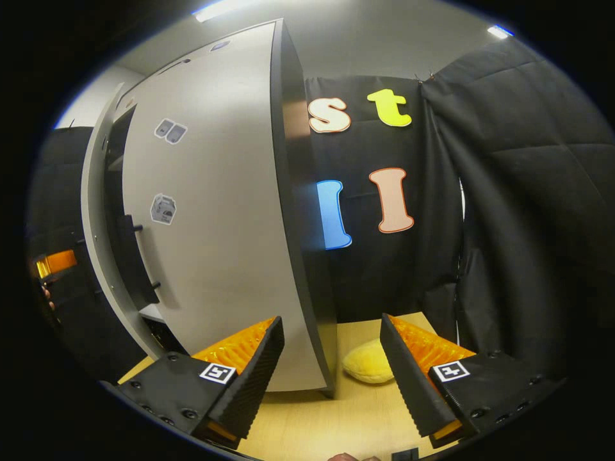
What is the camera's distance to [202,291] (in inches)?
9.78

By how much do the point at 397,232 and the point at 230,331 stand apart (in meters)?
0.754

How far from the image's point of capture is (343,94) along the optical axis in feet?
2.465

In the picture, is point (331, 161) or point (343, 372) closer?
point (343, 372)

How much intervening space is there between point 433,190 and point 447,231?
21.7cm

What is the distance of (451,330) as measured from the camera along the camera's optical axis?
667 millimetres

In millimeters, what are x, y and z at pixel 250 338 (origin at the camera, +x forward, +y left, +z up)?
(110, 38, -77)

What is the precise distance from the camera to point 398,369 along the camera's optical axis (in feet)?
0.269

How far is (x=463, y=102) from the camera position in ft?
1.575

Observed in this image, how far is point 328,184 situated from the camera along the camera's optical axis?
730mm

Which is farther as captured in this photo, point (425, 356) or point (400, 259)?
point (400, 259)

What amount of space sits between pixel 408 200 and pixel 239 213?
0.760 m

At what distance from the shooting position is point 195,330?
0.858 feet

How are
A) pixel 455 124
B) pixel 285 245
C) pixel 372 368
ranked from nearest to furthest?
pixel 285 245, pixel 372 368, pixel 455 124

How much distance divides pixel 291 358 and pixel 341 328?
563 mm

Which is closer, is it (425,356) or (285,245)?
(425,356)

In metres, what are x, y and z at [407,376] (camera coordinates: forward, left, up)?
(0.067, -0.047, -0.083)

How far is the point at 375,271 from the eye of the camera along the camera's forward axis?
821 millimetres

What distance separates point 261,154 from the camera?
0.721 feet

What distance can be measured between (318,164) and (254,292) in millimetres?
645

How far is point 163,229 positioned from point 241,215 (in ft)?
0.404

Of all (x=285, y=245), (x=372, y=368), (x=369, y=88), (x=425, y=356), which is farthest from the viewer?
(x=369, y=88)

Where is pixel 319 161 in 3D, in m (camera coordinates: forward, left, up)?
(0.759, -0.044, 0.306)
